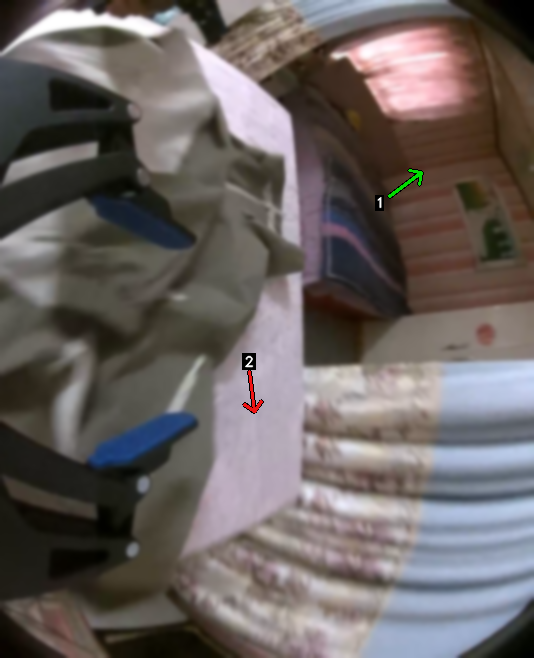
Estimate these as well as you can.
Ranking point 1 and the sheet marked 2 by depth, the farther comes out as point 1.
